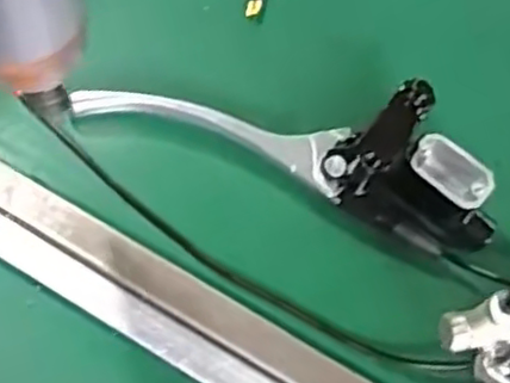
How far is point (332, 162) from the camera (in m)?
0.37
